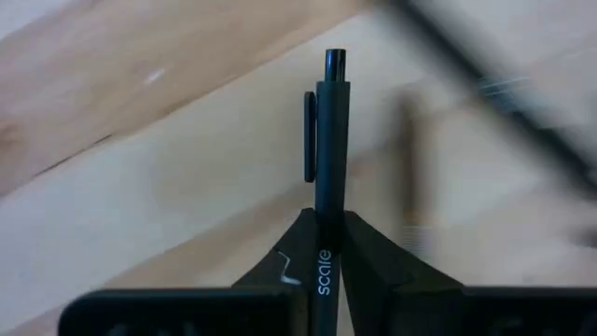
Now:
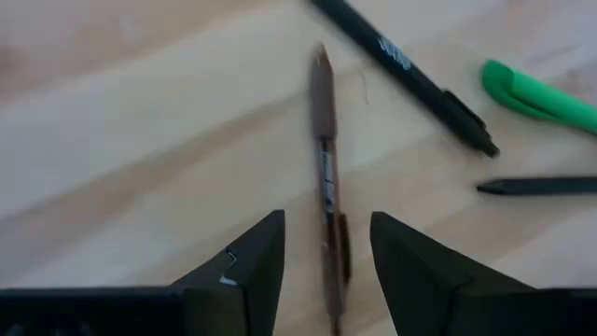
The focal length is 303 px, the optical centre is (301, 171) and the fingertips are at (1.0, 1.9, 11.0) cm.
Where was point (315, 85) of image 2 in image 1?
[399, 138]
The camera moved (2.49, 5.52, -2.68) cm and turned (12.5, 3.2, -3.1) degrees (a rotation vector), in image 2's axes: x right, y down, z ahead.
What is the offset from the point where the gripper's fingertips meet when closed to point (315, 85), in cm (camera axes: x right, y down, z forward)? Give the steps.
In image 1: (399, 138)
Lens distortion: small
Corrected for the turn = (399, 138) rotated by (-12.5, -3.2, 3.1) degrees = (381, 209)
Parallax in y = 209 - 85 = 124 px
Pixels from centre = 209 - 171 = 38 px
Depth = (focal length · move down - pixels from centre · move ahead) / parallax = (303 · 5.52 - 38 · (-2.68)) / 124 = (1672.56 - (-101.84)) / 124 = 1774.4 / 124 = 14.3 cm
Right of the camera = (x - centre x) · depth / focal length = (315 - 301) · 14.3 / 303 = 0.7 cm
Down from the camera = (y - centre y) · depth / focal length = (85 - 171) · 14.3 / 303 = -4.1 cm
Offset = (right, down, depth) - fingertips = (0.7, -4.1, 14.3) - (1.0, 1.9, 11.0) = (-0.3, -6.0, 3.3) cm
Would closing now pinch that exact spot? no
